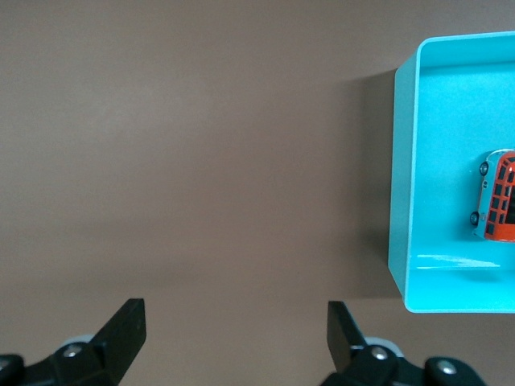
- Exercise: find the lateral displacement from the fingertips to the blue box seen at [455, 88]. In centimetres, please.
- Right: 28.2 centimetres
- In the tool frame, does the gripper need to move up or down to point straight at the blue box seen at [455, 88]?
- Up
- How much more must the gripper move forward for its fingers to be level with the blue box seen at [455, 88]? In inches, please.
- 11.0 inches
